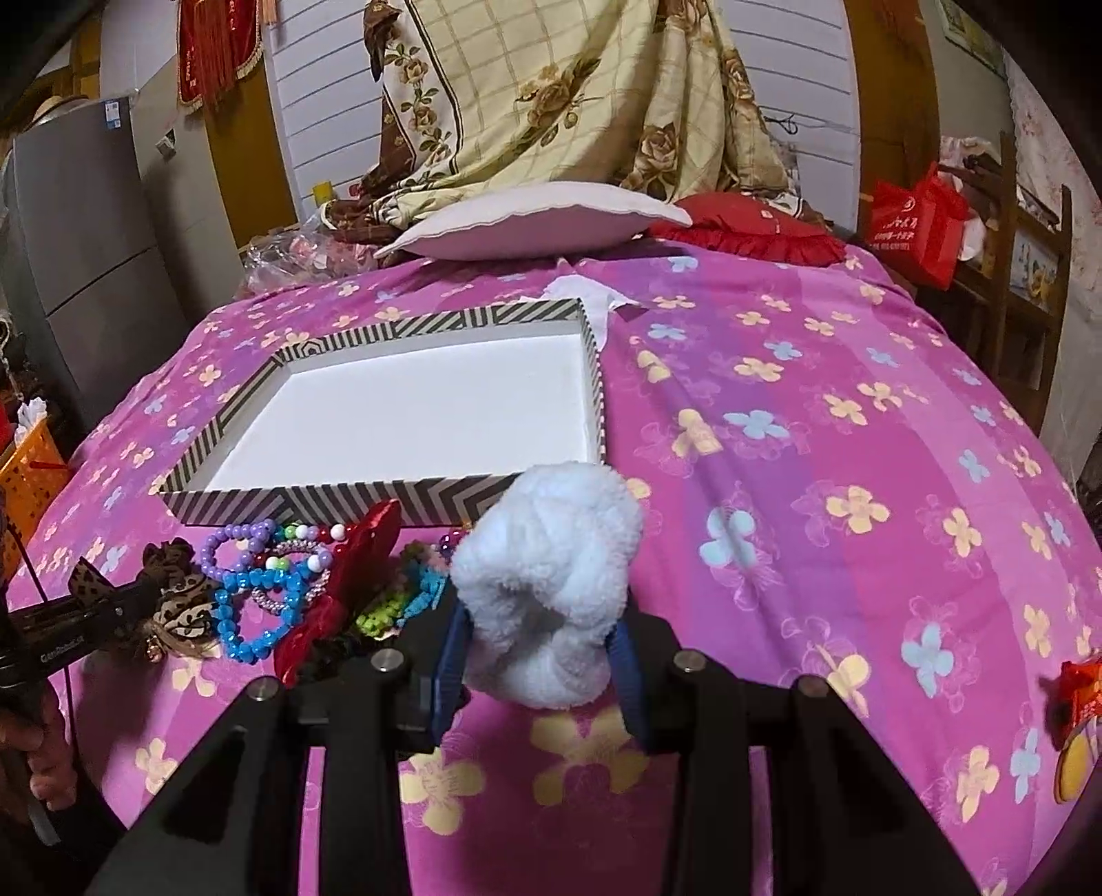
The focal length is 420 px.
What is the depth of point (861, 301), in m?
0.39
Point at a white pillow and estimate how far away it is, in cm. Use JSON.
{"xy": [560, 216], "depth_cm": 48.1}
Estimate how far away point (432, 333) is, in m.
0.38
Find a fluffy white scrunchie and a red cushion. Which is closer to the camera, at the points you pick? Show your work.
Fluffy white scrunchie: at (541, 571), depth ≈ 9.1 cm
Red cushion: at (729, 222), depth ≈ 54.4 cm
Comparison: 9.1 < 54.4
Closer: fluffy white scrunchie
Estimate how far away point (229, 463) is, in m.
0.31
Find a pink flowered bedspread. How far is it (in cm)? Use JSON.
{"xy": [855, 515], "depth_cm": 19.1}
